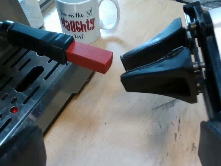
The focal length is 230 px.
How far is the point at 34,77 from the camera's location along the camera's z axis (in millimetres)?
361

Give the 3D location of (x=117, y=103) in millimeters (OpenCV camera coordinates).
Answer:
(12, 34, 384)

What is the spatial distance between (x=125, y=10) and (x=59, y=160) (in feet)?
1.291

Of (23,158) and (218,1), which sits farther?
(218,1)

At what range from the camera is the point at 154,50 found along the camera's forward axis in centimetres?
23.6

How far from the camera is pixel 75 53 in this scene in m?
0.237

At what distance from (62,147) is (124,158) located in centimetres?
9.0

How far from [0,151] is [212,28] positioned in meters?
0.177

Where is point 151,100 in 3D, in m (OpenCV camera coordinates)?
(0.069, 0.029, 0.386)

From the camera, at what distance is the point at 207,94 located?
0.182 meters

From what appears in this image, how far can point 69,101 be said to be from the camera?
1.276 feet

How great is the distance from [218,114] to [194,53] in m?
0.061

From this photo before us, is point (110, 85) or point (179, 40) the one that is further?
point (110, 85)

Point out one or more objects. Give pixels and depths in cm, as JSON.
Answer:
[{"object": "drip tray", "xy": [13, 80], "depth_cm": 34.9}, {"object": "glossy white mug", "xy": [80, 15], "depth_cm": 43.3}]

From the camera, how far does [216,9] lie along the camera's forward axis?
0.196m

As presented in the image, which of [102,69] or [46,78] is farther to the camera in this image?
[46,78]

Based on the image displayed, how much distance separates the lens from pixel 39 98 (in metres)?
0.324

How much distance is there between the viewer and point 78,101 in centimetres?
38.8
